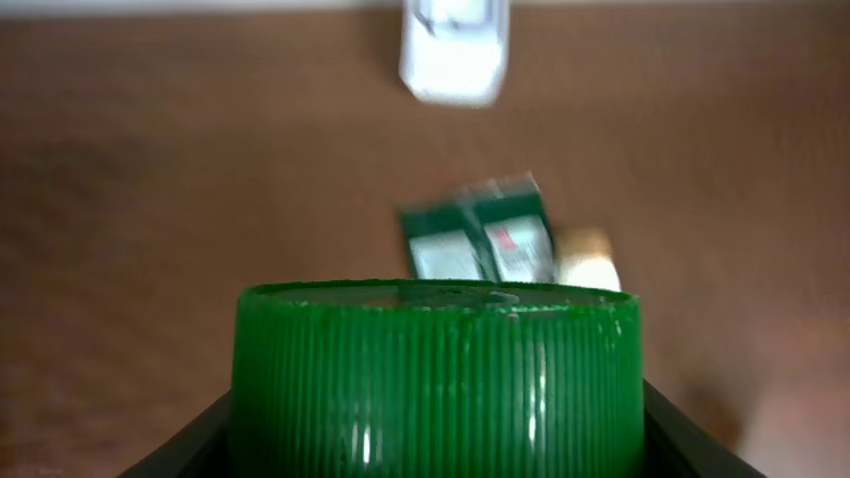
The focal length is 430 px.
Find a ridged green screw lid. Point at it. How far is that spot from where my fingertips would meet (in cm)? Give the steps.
Where the fingertips would meet: at (421, 392), depth ≈ 9.5 cm
Ridged green screw lid: at (408, 377), depth ≈ 5.7 cm
Forward = object depth - fingertip depth = 5.7 - 9.5 = -3.8 cm
Right of the fingertips ≈ -0.1 cm
Down from the fingertips ≈ -1.6 cm
Straight-line distance = sqrt(forward^2 + right^2 + down^2) = sqrt((-3.8)^2 + (-0.1)^2 + (-1.6)^2) = 4.1 cm
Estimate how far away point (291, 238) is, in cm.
39.1
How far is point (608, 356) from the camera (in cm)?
6.4
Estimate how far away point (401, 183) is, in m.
0.42
